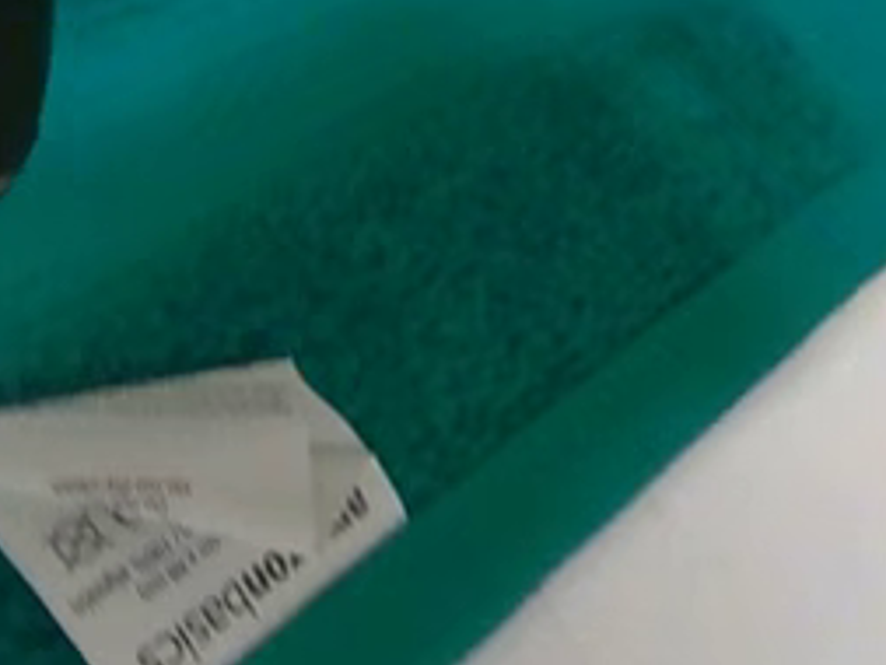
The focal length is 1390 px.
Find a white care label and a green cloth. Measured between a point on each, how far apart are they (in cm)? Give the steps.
White care label: at (180, 512), depth ≈ 17.8 cm
Green cloth: at (467, 103), depth ≈ 23.9 cm
Difference across the image ≈ 6.4 cm
Depth difference = 23.9 - 17.8 = 6.1 cm
Distance = √(difference across the image² + depth difference²) = √(6.4² + 6.1²) = 8.8 cm
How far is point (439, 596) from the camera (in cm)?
19.3
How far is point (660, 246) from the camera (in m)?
0.246
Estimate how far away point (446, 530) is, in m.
0.199
